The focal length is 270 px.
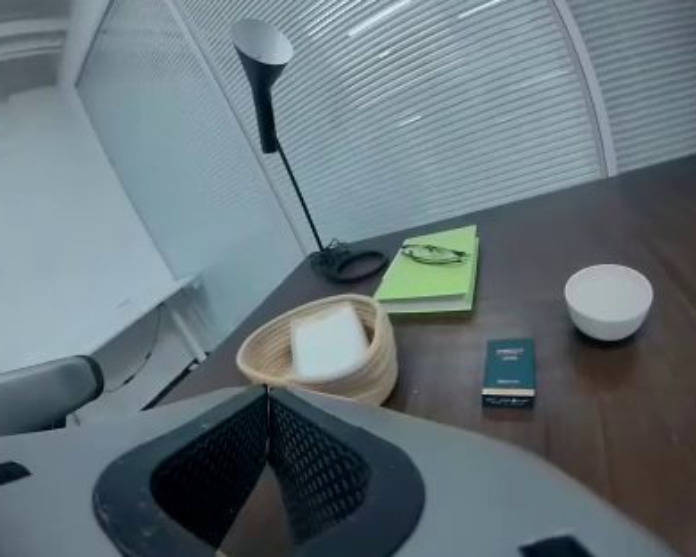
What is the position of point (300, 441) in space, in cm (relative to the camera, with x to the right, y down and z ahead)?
(-1.4, 5.9, 8.9)

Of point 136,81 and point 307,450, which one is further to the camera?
point 136,81

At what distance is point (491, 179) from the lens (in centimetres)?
75.5

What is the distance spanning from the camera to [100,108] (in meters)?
0.987

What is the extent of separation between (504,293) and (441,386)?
0.190 meters

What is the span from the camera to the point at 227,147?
37.76 inches

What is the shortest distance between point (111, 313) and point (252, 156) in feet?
4.355

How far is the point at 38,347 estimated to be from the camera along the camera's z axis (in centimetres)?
85.6

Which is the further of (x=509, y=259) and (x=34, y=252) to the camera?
(x=34, y=252)

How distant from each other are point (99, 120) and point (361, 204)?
172.4 cm

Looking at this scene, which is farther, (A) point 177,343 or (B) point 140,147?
(A) point 177,343

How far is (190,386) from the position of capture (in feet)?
1.526

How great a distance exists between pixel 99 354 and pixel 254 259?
1.136 metres

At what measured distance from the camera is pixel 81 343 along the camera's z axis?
1.015 m

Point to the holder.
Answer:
(275, 363)

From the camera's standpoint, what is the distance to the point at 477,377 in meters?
0.309

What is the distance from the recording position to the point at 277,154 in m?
0.922

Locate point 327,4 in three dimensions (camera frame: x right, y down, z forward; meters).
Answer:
(-0.001, -0.815, 0.592)
